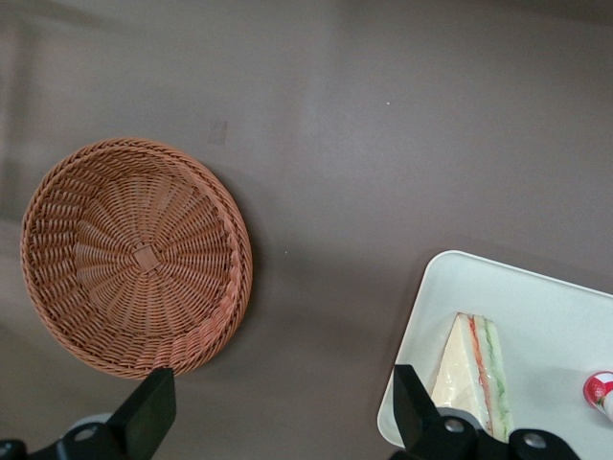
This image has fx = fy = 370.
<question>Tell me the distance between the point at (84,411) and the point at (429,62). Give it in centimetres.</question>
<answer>66.2</answer>
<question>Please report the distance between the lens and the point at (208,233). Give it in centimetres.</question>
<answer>47.1</answer>
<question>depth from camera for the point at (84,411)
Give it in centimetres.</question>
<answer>53.3</answer>
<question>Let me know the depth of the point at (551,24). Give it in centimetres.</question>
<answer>42.1</answer>
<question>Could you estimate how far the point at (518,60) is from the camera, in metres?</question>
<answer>0.428</answer>
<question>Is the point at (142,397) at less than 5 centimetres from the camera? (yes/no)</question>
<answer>no</answer>
